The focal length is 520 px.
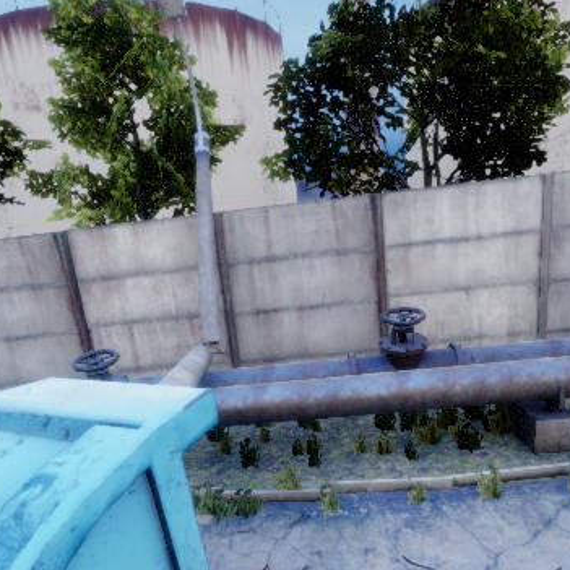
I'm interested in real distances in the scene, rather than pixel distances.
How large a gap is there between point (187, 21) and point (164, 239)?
2863 inches

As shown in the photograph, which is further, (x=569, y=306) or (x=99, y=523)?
(x=569, y=306)

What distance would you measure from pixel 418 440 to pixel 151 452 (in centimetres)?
653

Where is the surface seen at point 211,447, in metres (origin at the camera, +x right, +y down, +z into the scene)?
(-1.23, 2.73, 8.35)

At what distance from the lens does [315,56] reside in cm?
1397

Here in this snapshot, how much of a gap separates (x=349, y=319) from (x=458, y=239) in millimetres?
2387

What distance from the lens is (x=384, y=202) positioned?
9.62m

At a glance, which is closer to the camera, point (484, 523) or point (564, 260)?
point (484, 523)

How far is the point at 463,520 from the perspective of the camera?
5.64 meters

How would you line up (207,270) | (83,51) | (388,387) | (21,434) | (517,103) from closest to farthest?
(21,434) → (388,387) → (207,270) → (517,103) → (83,51)

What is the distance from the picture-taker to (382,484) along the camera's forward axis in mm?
6419

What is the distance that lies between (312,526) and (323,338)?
4615 mm

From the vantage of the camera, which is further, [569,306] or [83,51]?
[83,51]

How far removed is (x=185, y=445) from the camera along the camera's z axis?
2.15m

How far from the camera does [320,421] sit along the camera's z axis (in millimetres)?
8986

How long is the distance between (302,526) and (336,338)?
4639mm

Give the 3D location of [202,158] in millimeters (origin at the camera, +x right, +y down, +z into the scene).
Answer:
(-1508, -2202, 9927)

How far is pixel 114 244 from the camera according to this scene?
391 inches

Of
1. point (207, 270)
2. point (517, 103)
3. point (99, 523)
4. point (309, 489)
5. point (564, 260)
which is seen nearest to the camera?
point (99, 523)

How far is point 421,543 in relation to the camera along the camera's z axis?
205 inches

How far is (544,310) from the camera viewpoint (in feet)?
32.0

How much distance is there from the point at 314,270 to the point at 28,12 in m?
75.2

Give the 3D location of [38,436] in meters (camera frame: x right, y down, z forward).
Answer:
(-1.18, 0.72, 2.37)
